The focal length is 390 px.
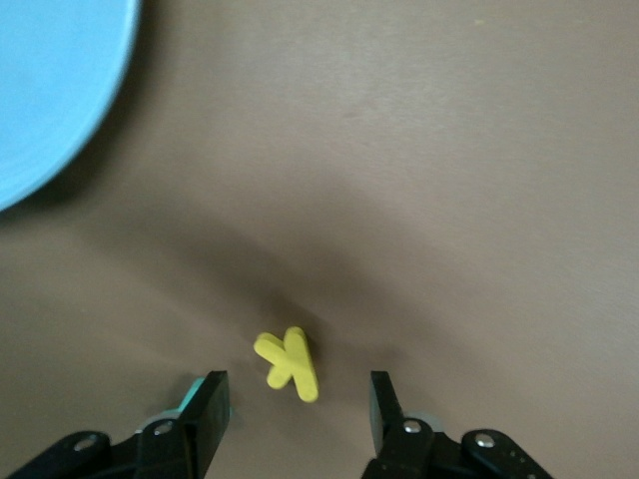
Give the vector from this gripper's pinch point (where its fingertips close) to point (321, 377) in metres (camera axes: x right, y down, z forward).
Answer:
(0.010, 0.000, 0.015)

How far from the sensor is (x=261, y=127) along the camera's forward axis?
0.513 ft

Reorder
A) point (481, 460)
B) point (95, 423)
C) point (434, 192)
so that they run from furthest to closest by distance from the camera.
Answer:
point (95, 423) → point (434, 192) → point (481, 460)

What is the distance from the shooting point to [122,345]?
17.7 cm

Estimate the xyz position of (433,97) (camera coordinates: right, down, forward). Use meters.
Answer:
(0.044, -0.058, 0.153)

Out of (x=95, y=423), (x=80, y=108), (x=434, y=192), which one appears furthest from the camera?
(x=95, y=423)

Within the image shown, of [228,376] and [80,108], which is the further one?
[228,376]

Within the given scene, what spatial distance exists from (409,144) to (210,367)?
133 millimetres

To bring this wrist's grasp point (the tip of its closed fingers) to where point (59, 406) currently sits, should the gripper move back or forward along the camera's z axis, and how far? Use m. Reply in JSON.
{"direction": "forward", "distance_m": 0.020}

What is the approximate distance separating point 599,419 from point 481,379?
0.199 ft

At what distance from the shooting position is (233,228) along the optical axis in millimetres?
165

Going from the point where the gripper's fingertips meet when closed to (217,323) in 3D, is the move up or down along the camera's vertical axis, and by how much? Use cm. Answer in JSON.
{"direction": "up", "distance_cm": 2.6}

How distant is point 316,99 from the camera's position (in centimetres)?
15.4

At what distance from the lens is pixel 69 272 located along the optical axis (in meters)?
0.170

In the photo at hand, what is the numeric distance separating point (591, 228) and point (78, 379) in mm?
241

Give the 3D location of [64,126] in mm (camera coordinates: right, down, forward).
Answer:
(-93, -42, 138)

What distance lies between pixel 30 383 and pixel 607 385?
0.885 ft

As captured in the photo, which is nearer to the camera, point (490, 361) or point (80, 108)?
point (80, 108)

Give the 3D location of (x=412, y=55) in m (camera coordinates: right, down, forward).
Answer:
(0.035, -0.074, 0.150)

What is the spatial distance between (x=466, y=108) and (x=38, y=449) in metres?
0.252

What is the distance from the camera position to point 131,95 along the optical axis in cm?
15.3

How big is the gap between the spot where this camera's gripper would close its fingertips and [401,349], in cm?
5.0

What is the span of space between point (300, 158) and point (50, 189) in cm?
10.6

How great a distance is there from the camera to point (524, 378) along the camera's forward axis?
6.97 inches

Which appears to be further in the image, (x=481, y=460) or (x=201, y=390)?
(x=201, y=390)

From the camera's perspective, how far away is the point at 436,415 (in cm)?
18.2

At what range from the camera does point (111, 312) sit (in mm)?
174
